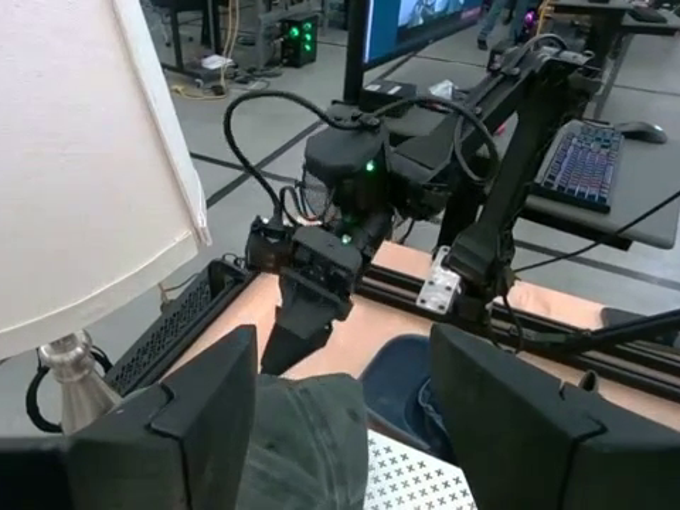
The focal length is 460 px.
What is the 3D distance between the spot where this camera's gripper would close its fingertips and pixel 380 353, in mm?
602

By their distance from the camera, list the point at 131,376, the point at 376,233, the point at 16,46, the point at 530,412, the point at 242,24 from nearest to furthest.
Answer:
the point at 530,412 < the point at 16,46 < the point at 376,233 < the point at 131,376 < the point at 242,24

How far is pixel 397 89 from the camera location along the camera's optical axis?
1.14 metres

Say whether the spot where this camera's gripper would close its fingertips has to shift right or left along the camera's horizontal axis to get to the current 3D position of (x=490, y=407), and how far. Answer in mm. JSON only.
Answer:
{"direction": "right", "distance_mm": 26}

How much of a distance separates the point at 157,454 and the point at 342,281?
0.31 metres

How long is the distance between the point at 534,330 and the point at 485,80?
1.397ft

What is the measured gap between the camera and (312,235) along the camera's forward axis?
0.35 metres

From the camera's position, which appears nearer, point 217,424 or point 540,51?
point 217,424

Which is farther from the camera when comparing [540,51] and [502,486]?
[540,51]

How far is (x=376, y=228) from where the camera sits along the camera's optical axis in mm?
447

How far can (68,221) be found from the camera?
0.20 meters

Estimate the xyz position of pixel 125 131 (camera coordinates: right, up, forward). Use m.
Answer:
(-0.105, 0.061, 0.216)

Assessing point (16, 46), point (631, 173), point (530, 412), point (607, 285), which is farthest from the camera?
point (607, 285)

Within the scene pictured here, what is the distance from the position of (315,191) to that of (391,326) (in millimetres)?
394

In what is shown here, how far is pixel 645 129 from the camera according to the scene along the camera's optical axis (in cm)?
132.0

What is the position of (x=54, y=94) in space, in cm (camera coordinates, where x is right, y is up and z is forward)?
(-12.1, 6.8, 18.4)

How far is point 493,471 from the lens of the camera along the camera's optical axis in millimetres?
80

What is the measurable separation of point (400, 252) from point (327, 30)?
5575mm

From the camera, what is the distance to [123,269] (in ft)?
0.76

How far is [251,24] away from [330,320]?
4856mm

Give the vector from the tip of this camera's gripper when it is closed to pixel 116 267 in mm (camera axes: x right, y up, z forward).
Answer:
(-116, 14, 118)

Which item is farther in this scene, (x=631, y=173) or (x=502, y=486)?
(x=631, y=173)

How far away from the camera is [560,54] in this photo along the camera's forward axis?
0.53m

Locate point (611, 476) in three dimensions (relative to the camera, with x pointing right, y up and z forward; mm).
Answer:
(31, -25, 55)

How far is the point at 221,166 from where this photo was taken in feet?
10.06

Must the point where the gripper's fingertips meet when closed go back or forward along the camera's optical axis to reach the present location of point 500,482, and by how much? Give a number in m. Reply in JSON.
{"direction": "back", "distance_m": 0.032}

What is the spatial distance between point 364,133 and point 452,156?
4.24 inches
